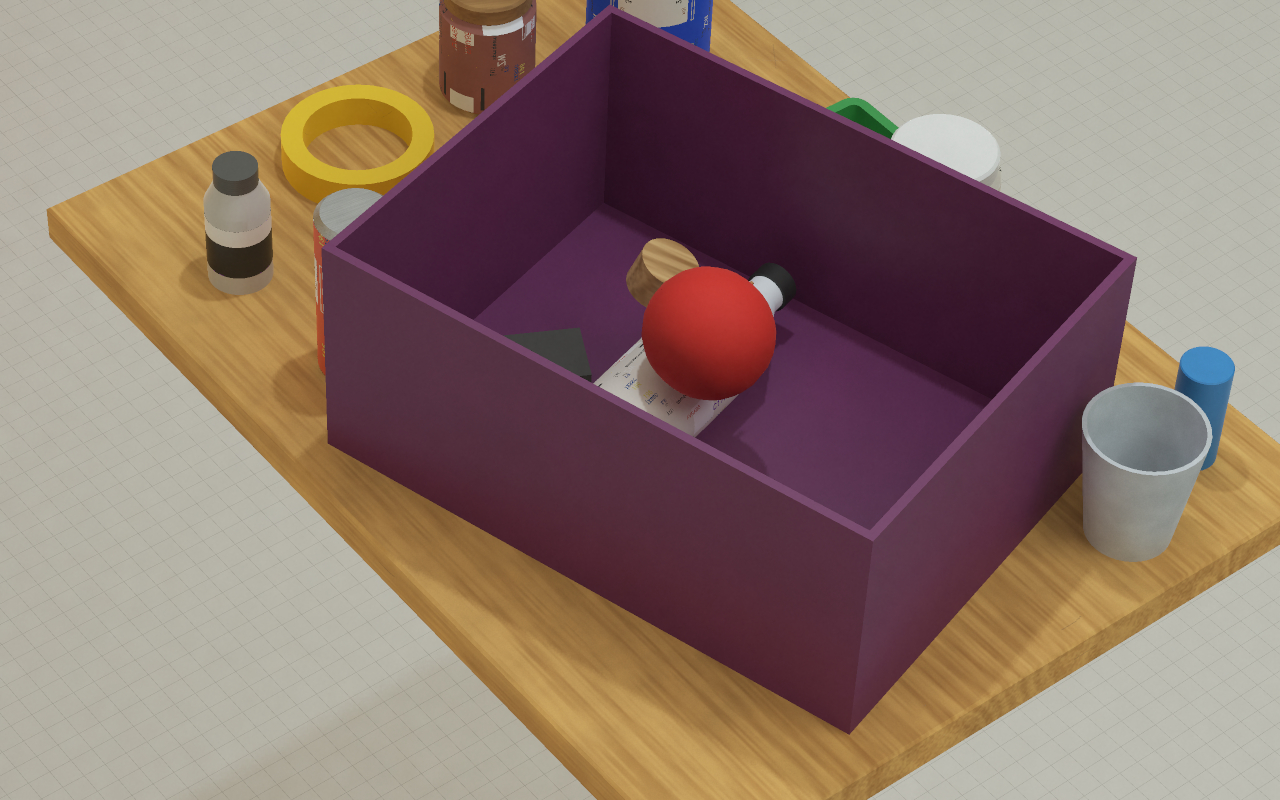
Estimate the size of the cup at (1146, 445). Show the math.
Real size ≈ 11.1 cm
Edge pixels: (1146, 383), (1146, 559)
Size in the image = 559 − 383 = 176 px
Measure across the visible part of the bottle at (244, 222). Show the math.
Real size ≈ 4.3 cm
Edge pixels: (205, 224), (271, 221)
Size in the image = √((271 − 205)² + (224 − 221)²) = 66 px
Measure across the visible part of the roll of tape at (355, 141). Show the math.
Real size ≈ 10.6 cm
Edge pixels: (281, 150), (433, 132)
Size in the image = √((433 − 281)² + (150 − 132)²) = 153 px
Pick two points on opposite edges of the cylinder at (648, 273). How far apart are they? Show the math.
Real size ≈ 4.6 cm
Edge pixels: (629, 288), (683, 246)
Size in the image = √((683 − 629)² + (288 − 246)²) = 68 px
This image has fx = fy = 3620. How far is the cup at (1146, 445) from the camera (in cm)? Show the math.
Depth = focal length × real size ÷ size in the image = 3620 × 11.1 ÷ 176 = 228.3 cm
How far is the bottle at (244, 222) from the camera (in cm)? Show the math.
Depth = focal length × real size ÷ size in the image = 3620 × 4.3 ÷ 66 = 235.8 cm
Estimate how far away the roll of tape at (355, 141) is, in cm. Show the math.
Depth = focal length × real size ÷ size in the image = 3620 × 10.6 ÷ 153 = 250.8 cm
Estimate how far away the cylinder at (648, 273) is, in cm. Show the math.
Depth = focal length × real size ÷ size in the image = 3620 × 4.6 ÷ 68 = 244.9 cm
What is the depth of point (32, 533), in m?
3.524
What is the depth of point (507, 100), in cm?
231.0
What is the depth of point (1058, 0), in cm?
417.6
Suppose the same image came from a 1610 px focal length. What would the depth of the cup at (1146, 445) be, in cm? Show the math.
Depth = focal length × real size ÷ size in the image = 1610 × 11.1 ÷ 176 = 101.5 cm
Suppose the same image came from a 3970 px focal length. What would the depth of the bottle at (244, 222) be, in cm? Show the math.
Depth = focal length × real size ÷ size in the image = 3970 × 4.3 ÷ 66 = 258.7 cm
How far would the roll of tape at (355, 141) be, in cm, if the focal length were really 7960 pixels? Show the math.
Depth = focal length × real size ÷ size in the image = 7960 × 10.6 ÷ 153 = 551.5 cm
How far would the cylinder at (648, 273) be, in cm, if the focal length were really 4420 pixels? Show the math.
Depth = focal length × real size ÷ size in the image = 4420 × 4.6 ÷ 68 = 299.0 cm
